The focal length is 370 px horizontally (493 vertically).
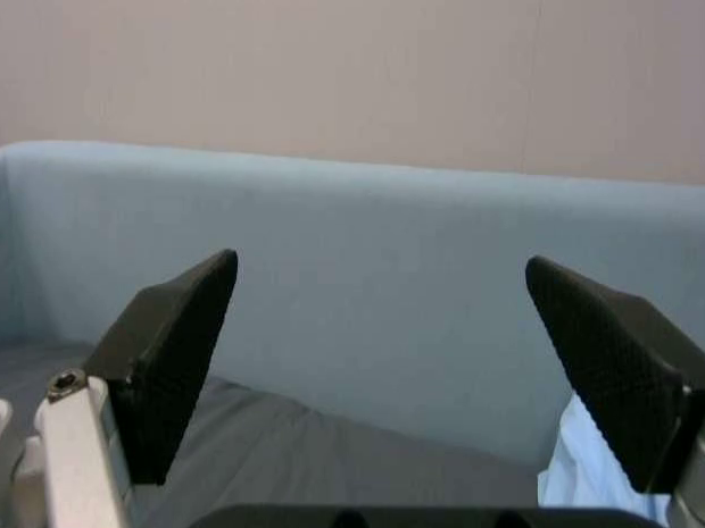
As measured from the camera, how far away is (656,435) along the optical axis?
0.254 feet

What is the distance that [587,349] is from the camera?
0.318 feet

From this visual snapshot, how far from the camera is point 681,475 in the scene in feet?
0.252

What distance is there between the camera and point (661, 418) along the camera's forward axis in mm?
76

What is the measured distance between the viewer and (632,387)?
0.083m

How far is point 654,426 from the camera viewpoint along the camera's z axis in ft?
0.255

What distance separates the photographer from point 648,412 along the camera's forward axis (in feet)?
0.259
